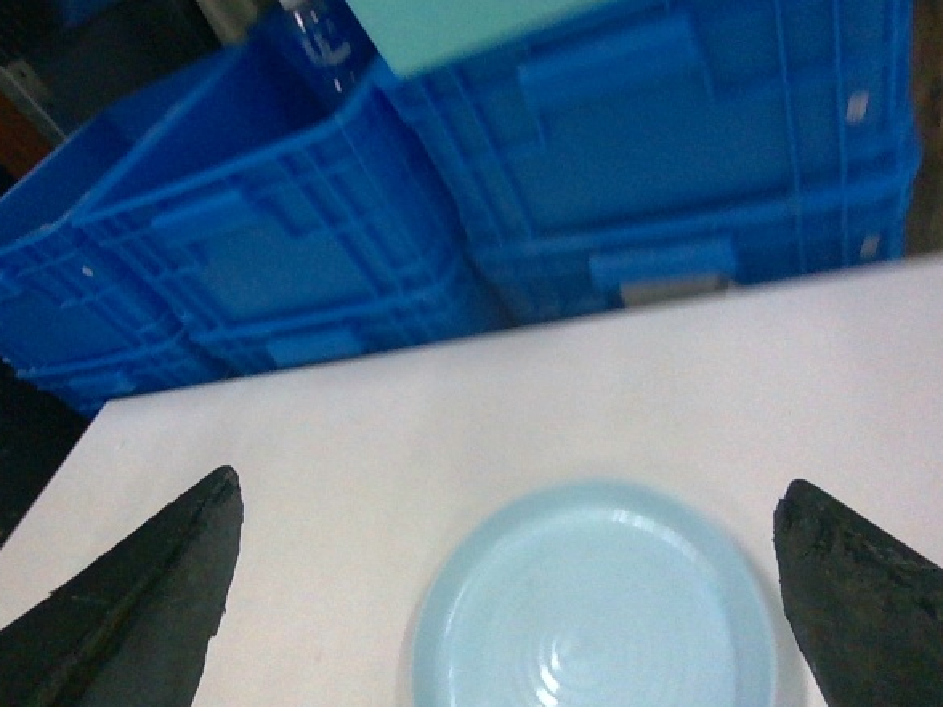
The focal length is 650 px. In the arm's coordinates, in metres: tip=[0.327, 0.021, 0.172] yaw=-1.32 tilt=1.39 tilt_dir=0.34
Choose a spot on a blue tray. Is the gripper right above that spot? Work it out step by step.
Blue tray: at (598, 611)
Spot straight below the gripper: below the picture
Offset right in the picture ≈ -0.046 m
Offset up in the picture ≈ 0.106 m
Picture right, in the arm's axes = (cos(yaw), sin(yaw)) = (cos(-1.32), sin(-1.32)) = (0.248, -0.969)
Picture up, in the arm's axes = (-sin(yaw), cos(yaw)) = (0.969, 0.248)
Move = offset right * picture right + offset up * picture up = -0.046 * (0.248, -0.969) + 0.106 * (0.969, 0.248) = (0.091, 0.071) m
Target = tip + move = (0.327, 0.021) + (0.091, 0.071) = (0.418, 0.092) m
Distance to move = sqrt(0.091^2 + 0.071^2) = 0.115 m
Lined up (within 0.02 m)? 0.115 >= 0.02, so no
